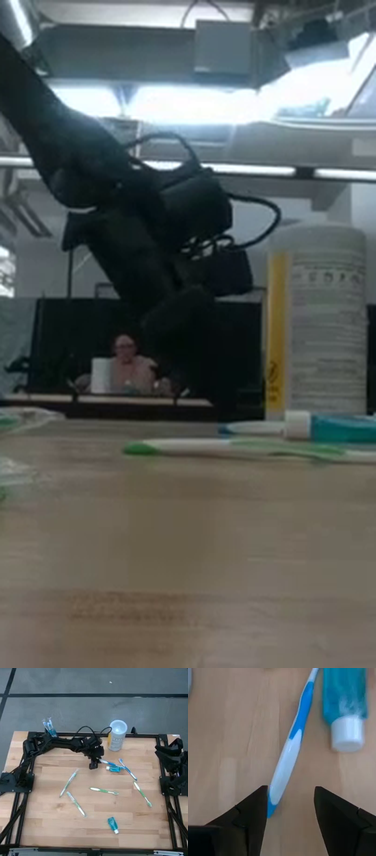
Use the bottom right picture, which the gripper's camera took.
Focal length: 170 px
jaw alignment to the teal toothpaste tube located at (346, 699) = 44 millimetres to the right / 58 millimetres up
TCP approach distance the teal toothpaste tube located at (346, 699) = 41 millimetres
end effector to the blue-and-white toothbrush located at (289, 746) axial = 26 millimetres
the blue-and-white toothbrush located at (289, 746) vertical offset from gripper line, tool frame = 24 millimetres up
